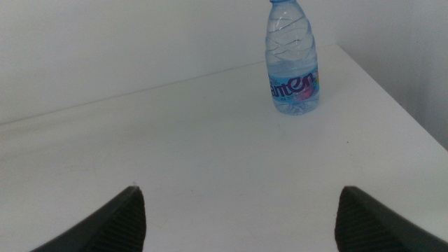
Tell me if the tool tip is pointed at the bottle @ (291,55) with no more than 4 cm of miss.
no
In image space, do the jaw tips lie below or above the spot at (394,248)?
above
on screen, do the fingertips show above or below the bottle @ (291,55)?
below
